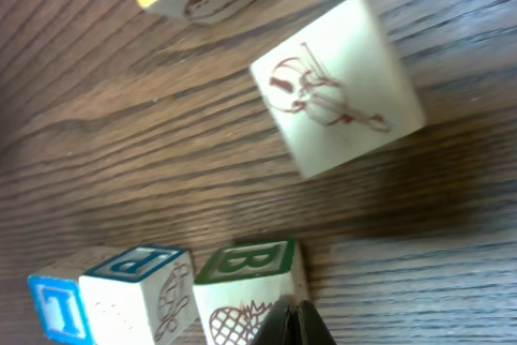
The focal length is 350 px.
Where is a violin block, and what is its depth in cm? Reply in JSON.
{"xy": [332, 80], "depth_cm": 7.5}
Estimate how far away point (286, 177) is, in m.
0.118
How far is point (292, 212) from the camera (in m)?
0.121
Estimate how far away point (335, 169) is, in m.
0.111
